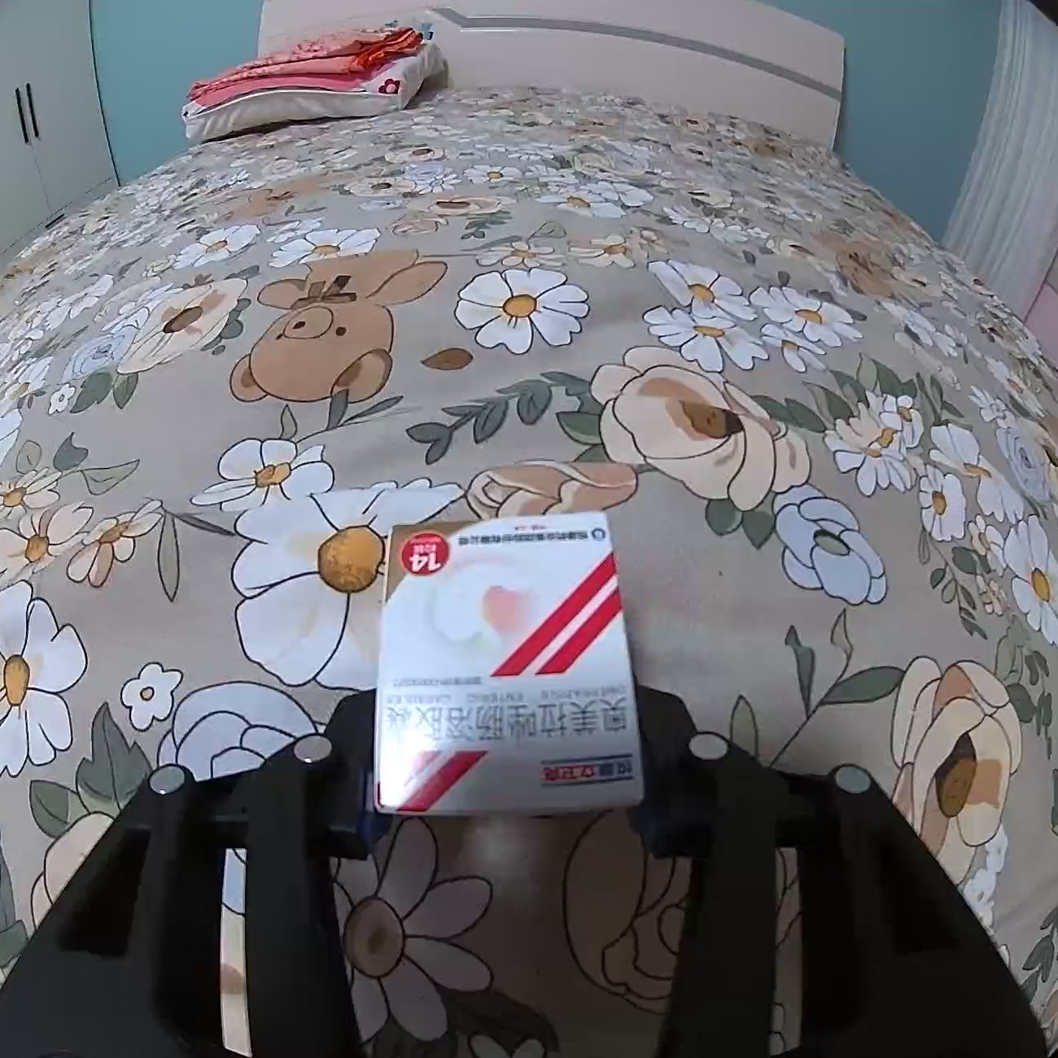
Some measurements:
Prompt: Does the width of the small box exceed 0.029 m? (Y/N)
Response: Y

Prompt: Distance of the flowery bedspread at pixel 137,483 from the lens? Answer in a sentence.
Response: From where the picture was taken, the flowery bedspread is about 0.157 m away.

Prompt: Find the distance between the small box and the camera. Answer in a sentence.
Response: The depth at the small box is 0.079 m.

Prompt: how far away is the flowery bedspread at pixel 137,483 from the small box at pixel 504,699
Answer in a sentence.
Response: A string stretched from the small box at pixel 504,699 to the flowery bedspread at pixel 137,483 would measure 0.172 m.

